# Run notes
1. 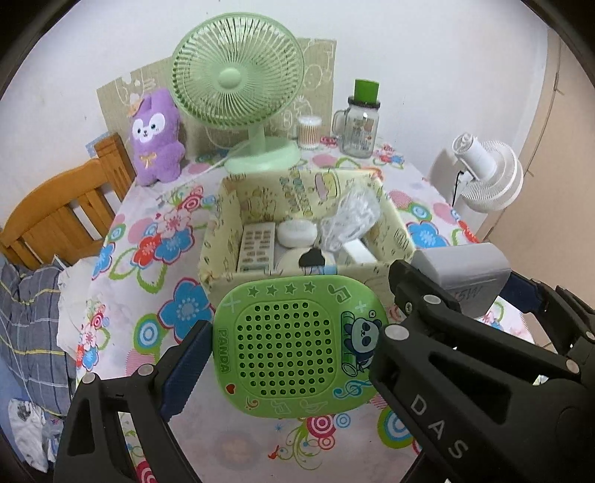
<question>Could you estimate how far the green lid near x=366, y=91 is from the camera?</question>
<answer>36.3 centimeters</answer>
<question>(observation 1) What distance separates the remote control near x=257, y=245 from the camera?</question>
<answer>28.8 centimeters</answer>
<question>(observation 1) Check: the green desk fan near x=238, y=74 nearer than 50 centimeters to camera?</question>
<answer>yes</answer>
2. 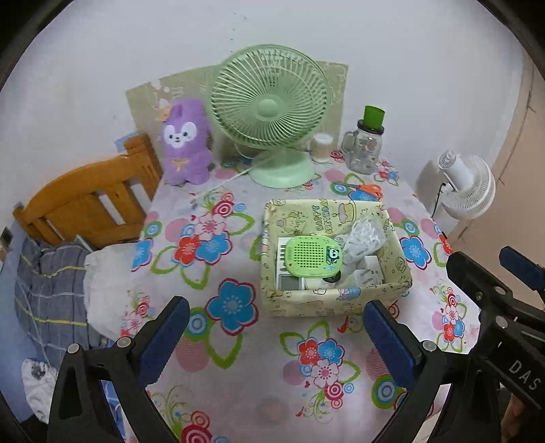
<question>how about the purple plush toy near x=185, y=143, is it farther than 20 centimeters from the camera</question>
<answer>yes</answer>
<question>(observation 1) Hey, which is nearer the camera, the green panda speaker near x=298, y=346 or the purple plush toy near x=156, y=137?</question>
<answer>the green panda speaker</answer>
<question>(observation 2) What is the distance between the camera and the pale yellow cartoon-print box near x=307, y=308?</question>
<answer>26.0 centimeters</answer>
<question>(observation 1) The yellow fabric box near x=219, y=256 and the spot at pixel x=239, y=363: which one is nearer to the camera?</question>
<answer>the spot at pixel x=239, y=363</answer>
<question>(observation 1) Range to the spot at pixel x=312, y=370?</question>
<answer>10.2 centimeters</answer>
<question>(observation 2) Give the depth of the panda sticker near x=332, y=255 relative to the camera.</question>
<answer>32.5 centimeters</answer>
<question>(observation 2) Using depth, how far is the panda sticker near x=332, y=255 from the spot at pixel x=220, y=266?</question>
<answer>19.5 centimeters</answer>
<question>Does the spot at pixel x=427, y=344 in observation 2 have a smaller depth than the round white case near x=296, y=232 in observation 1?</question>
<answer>yes</answer>
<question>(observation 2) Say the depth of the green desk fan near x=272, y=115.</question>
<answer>30.9 centimeters</answer>
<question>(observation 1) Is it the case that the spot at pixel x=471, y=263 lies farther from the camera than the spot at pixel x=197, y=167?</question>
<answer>no</answer>
